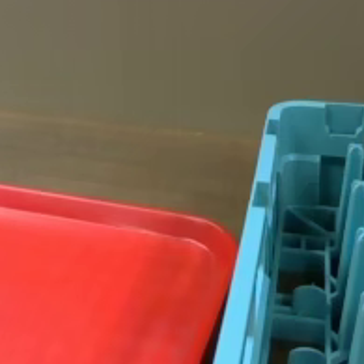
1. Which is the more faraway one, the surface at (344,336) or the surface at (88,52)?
the surface at (88,52)
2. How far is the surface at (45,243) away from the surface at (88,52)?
approx. 26.0cm
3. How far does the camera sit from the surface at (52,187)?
approx. 54.0cm
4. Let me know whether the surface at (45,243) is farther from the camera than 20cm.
yes
